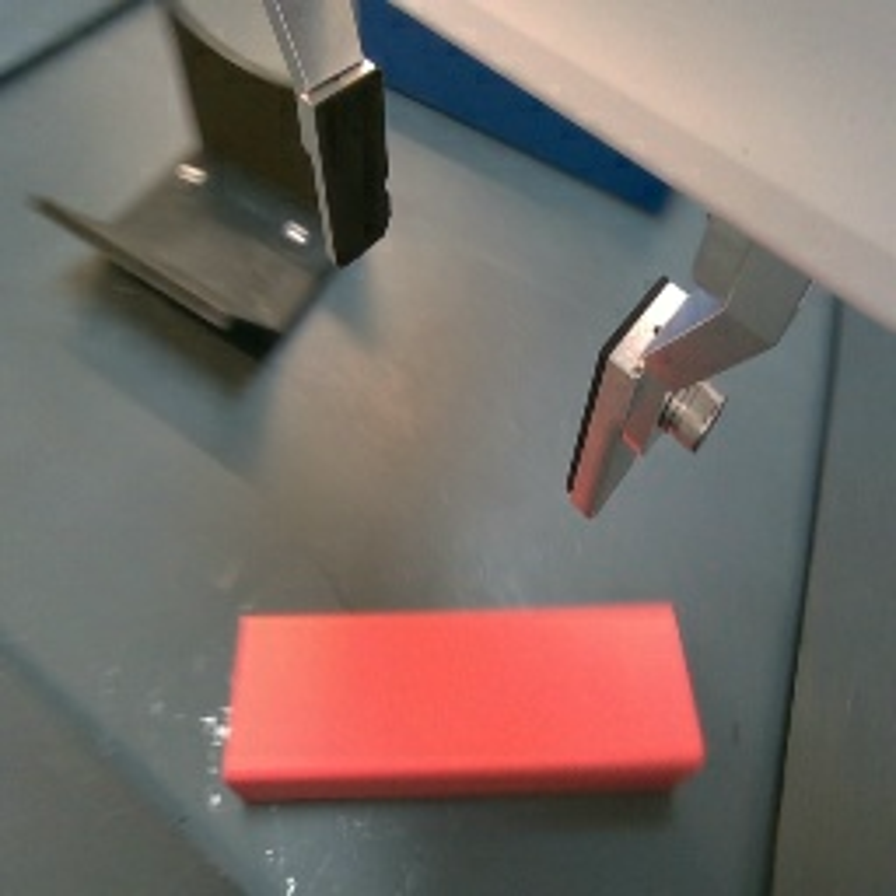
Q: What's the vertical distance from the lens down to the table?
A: 0.204 m.
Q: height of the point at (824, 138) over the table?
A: 0.174 m.
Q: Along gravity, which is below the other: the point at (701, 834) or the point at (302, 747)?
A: The point at (701, 834).
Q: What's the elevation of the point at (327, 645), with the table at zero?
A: 0.025 m.
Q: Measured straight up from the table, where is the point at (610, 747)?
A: 0.026 m.
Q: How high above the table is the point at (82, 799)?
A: 0.019 m.
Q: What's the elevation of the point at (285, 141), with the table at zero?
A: 0.033 m.
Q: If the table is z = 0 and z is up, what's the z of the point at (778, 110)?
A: 0.174 m.
